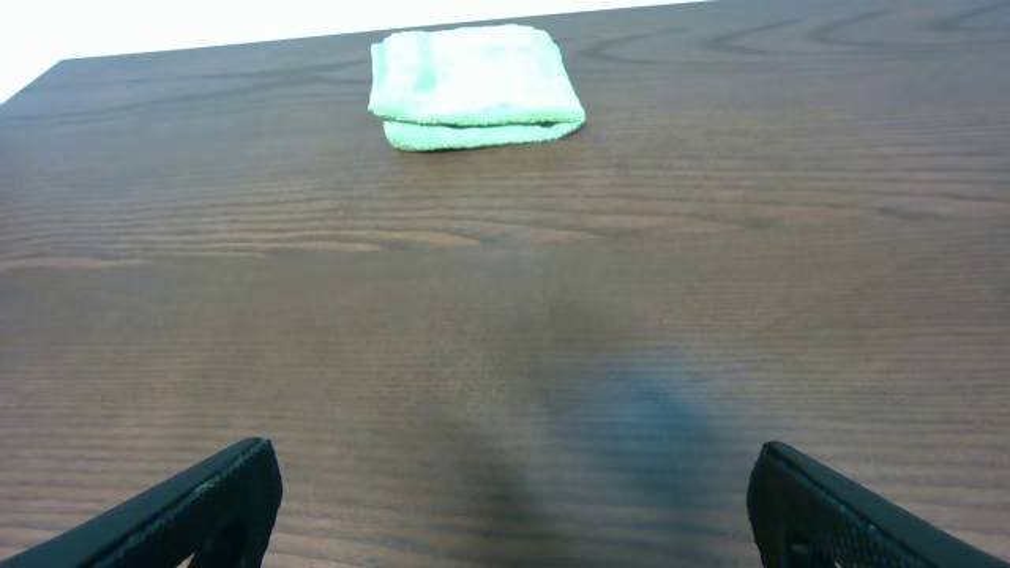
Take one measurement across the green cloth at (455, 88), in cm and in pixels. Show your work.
Real span ≈ 14.6 cm
Edge pixels: (372, 94), (568, 80)
Span in the image = √((568 - 372)² + (94 - 80)²) = 196 px
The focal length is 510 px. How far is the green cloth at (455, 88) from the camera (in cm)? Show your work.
Distance = focal length · real span / span in the image = 510 · 14.6 / 196 = 38.0 cm
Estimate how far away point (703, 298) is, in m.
0.27
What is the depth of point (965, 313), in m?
0.25
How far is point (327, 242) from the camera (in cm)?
33.0
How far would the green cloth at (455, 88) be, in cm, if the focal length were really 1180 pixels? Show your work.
Distance = focal length · real span / span in the image = 1180 · 14.6 / 196 = 87.9 cm
